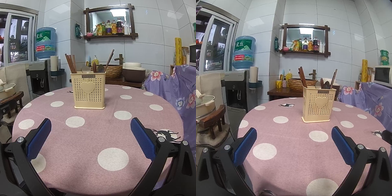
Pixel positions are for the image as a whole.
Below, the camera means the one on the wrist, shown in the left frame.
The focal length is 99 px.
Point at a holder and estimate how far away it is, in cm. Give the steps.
Location: (89, 89)
Edge pixels: (73, 89), (104, 90)
Span in the image = √((104 - 73)² + (90 - 89)²) = 31 px
True span ≈ 12.9 cm
Distance from the camera = focal length × true span / span in the image = 99 × 12.9 / 31 = 41.2 cm
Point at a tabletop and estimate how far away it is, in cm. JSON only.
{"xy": [90, 131], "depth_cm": 28.2}
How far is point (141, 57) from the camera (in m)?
1.175
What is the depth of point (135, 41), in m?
1.135
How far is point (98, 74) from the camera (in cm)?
37.5
